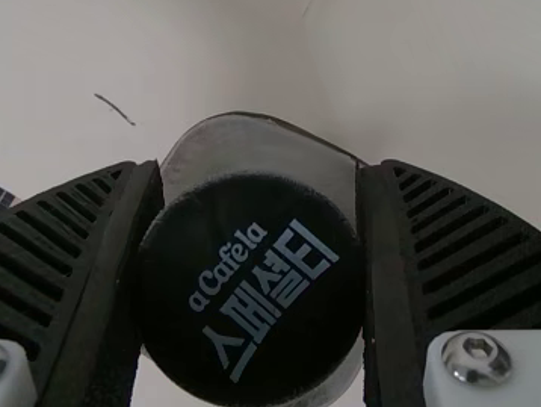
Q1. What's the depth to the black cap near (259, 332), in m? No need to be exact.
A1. About 0.10 metres.

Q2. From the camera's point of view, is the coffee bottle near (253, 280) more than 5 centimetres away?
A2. Yes.

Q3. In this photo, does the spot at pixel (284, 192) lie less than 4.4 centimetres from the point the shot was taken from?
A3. No.

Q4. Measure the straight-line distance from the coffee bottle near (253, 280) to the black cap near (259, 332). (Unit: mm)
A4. About 8 millimetres.

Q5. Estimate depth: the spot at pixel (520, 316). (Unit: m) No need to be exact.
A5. About 0.08 metres.

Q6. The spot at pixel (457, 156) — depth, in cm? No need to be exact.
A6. About 26 centimetres.

